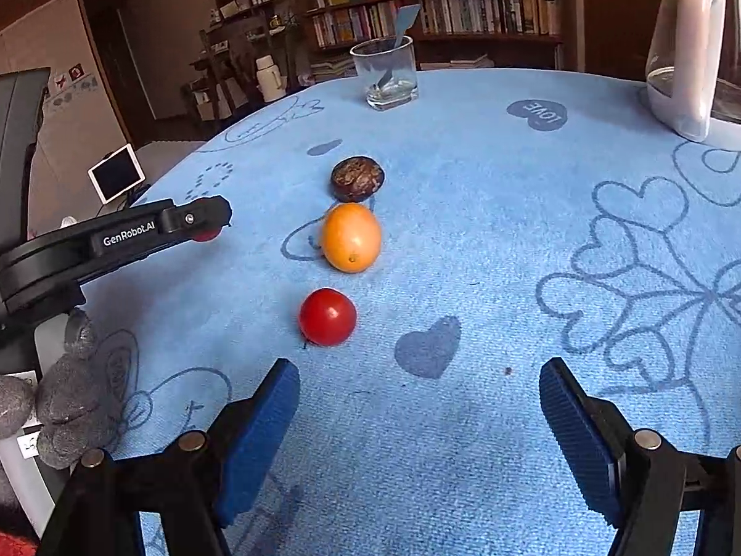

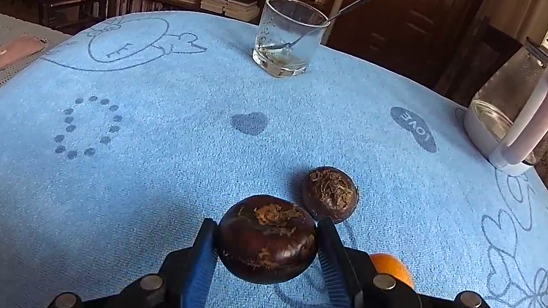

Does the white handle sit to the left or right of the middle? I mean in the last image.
right

